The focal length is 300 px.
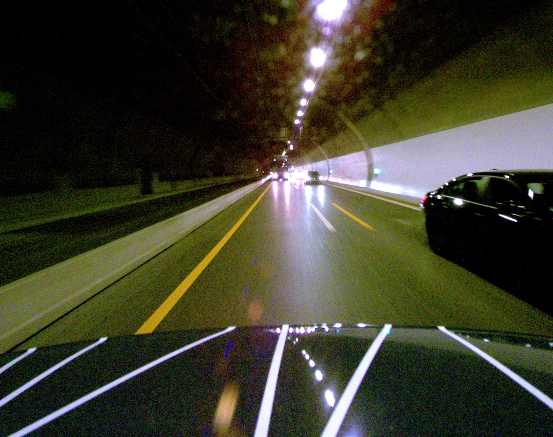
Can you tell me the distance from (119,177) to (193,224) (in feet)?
42.6

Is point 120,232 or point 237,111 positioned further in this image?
point 237,111

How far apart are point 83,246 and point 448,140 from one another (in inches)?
505

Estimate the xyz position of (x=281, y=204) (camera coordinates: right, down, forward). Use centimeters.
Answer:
(29, -70, 1461)

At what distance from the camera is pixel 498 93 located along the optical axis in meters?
8.03

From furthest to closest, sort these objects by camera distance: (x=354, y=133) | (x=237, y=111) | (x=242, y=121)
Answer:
(x=242, y=121) > (x=237, y=111) > (x=354, y=133)

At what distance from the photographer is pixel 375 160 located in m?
21.9

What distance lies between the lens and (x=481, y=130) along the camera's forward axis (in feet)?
31.6

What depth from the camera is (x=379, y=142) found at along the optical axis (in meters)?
19.6

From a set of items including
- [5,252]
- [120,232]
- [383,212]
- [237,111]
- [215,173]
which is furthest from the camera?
[215,173]

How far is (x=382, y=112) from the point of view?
15939 millimetres

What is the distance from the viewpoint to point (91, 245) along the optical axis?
770 cm

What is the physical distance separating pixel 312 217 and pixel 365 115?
11.2 meters

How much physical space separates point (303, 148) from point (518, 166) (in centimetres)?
5245

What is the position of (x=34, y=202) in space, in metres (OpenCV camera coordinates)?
(-9.50, -0.71, 12.34)

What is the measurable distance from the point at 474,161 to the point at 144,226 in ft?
38.0

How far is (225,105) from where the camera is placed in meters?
25.5

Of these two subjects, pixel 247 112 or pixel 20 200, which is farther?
pixel 247 112

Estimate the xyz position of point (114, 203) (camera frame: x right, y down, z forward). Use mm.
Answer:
(-8695, -866, 16763)

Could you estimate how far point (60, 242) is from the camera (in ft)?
26.7

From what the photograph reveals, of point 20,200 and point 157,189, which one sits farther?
point 157,189

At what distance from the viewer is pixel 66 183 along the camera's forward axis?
14.1 m

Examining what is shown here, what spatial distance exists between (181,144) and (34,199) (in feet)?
52.4
